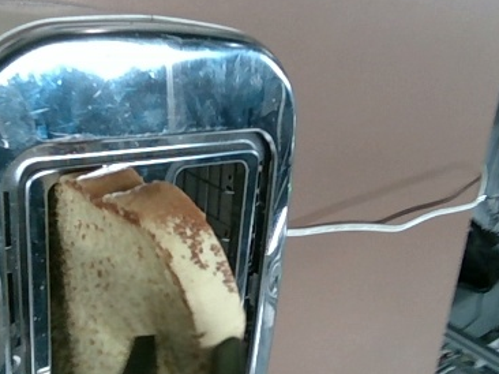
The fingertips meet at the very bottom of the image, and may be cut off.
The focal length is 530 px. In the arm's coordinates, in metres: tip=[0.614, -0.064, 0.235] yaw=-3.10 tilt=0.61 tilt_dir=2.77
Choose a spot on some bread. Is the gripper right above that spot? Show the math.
Bread: at (138, 280)
Where the gripper would land: (185, 365)
Error right in the picture: about -0.008 m
Error up in the picture: about 0.027 m
Picture right, in the arm's axes = (cos(yaw), sin(yaw)) = (cos(-3.10), sin(-3.10)) = (-0.999, -0.042)
Picture up, in the arm's axes = (-sin(yaw), cos(yaw)) = (0.042, -0.999)
Move = error right * picture right + error up * picture up = -0.008 * (-0.999, -0.042) + 0.027 * (0.042, -0.999) = (0.009, -0.027) m
New position = tip + move = (0.614, -0.064) + (0.009, -0.027) = (0.623, -0.091) m
Length of the move = sqrt(0.009^2 + (-0.027)^2) = 0.028 m
Lined up (within 0.02 m)? 0.028 >= 0.02, so no
